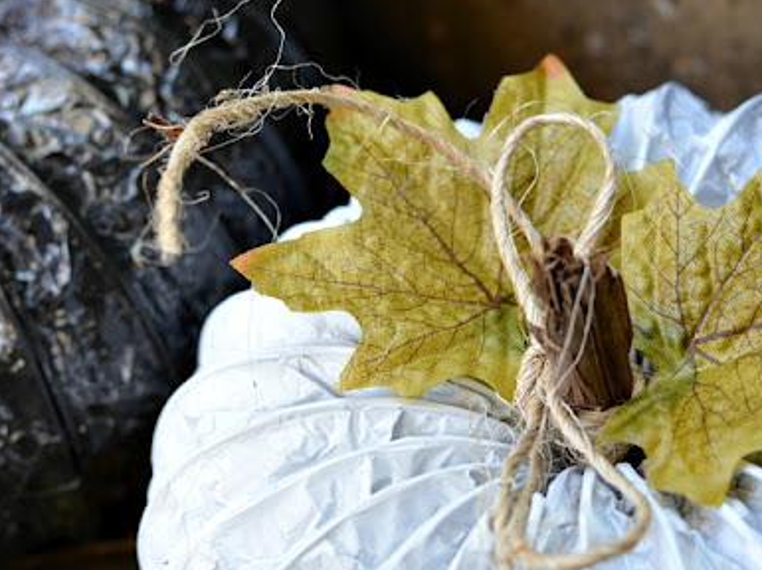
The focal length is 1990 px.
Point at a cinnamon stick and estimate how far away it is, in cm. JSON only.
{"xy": [584, 327], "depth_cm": 44.0}
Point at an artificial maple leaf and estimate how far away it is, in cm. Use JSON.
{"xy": [440, 232], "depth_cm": 48.0}
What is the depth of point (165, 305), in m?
0.569
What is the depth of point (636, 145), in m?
0.521
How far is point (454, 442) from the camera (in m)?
0.476
